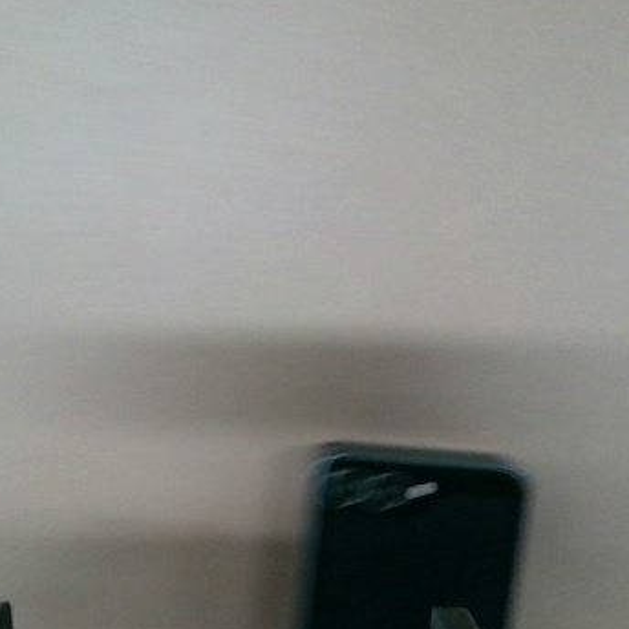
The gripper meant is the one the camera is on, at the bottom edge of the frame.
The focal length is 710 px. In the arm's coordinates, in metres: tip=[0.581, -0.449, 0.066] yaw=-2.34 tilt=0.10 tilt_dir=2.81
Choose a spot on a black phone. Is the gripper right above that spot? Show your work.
Black phone: pixel (415, 529)
Going straight down, the gripper lands at: (228, 494)
Offset right in the picture ≈ 0.059 m
Offset up in the picture ≈ -0.004 m
Picture right, in the arm's axes = (cos(yaw), sin(yaw)) = (cos(-2.34), sin(-2.34)) = (-0.696, -0.718)
Picture up, in the arm's axes = (-sin(yaw), cos(yaw)) = (0.718, -0.696)
Move = offset right × picture right + offset up × picture up = 0.059 × (-0.696, -0.718) + (-0.004) × (0.718, -0.696) = (-0.044, -0.040) m
Goal = tip + move = (0.581, -0.449) + (-0.044, -0.040) = (0.537, -0.489) m
Length of the move = √((-0.044)² + (-0.040)²) = 0.059 m
Lined up (within 0.02 m)? 0.059 ≥ 0.02, so no
